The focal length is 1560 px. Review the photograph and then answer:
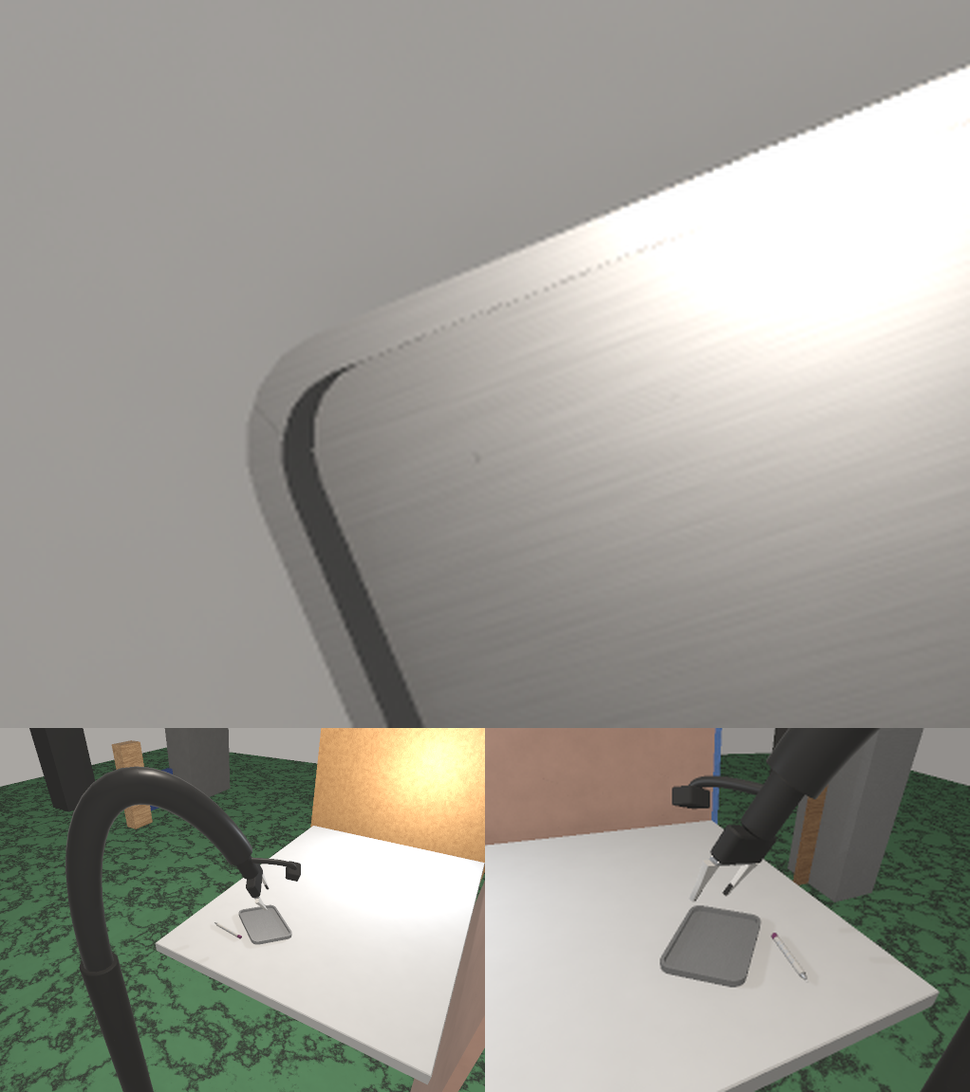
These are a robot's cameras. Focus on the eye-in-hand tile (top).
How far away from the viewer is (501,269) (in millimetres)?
185

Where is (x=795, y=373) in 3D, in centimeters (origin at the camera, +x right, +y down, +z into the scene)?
(3.6, 0.1, 18.0)

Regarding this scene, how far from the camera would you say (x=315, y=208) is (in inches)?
8.12

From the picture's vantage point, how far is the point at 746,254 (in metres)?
0.180

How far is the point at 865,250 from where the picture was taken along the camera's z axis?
0.174m

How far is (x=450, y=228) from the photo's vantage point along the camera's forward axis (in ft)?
0.652

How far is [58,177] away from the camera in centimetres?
22.2

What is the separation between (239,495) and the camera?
0.723 feet

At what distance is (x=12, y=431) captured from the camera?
0.769 feet

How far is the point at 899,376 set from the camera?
0.575ft
